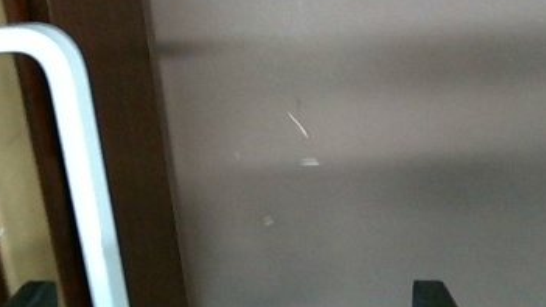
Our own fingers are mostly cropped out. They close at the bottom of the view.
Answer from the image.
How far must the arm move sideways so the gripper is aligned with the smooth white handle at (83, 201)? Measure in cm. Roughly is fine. left: 6
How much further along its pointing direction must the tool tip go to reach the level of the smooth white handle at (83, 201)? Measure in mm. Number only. 46
